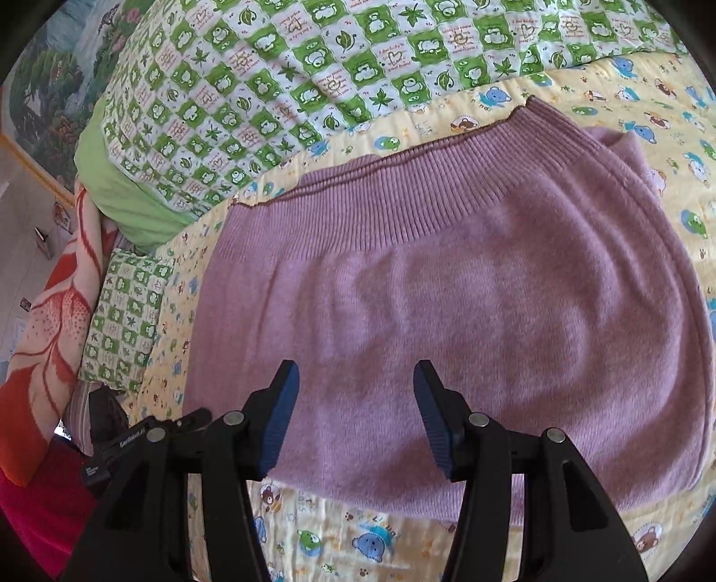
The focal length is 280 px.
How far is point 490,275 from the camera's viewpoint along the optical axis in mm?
163

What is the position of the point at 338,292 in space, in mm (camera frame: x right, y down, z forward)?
(-14, -3, 228)

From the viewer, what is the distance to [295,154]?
0.36 meters

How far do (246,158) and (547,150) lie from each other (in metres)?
0.41

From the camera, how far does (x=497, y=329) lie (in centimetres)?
14.8

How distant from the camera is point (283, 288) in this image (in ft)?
0.87

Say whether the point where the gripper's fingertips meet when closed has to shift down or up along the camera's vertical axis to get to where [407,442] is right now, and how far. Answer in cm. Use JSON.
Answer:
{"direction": "down", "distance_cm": 5.5}

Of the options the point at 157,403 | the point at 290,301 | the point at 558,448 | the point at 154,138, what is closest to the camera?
the point at 558,448

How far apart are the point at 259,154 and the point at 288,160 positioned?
0.200 ft

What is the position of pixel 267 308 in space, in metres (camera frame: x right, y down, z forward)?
(-0.087, 0.013, 0.265)

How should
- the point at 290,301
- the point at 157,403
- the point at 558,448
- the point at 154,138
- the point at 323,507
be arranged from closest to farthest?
the point at 558,448 → the point at 323,507 → the point at 290,301 → the point at 154,138 → the point at 157,403

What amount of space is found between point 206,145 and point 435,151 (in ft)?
1.15

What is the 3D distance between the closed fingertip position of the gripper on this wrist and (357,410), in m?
0.06

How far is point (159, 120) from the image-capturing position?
27.8 centimetres

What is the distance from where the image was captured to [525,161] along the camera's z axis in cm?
16.2

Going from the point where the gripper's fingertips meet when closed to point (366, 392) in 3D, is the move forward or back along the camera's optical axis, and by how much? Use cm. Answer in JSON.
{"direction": "forward", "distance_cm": 5.2}

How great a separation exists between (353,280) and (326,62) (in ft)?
0.86

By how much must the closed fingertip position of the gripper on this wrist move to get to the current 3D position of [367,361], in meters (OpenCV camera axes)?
(0.007, 0.011, 0.064)

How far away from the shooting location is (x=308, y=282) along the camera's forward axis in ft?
0.82

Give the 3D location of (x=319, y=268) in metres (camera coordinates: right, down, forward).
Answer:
(-0.033, -0.024, 0.249)

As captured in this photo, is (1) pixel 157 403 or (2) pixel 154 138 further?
(1) pixel 157 403

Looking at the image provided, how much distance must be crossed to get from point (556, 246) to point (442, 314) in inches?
3.47

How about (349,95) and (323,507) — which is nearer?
(323,507)

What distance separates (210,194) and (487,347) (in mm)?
507

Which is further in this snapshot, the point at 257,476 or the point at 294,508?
the point at 294,508

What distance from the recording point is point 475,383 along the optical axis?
143mm

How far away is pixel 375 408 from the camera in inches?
6.79
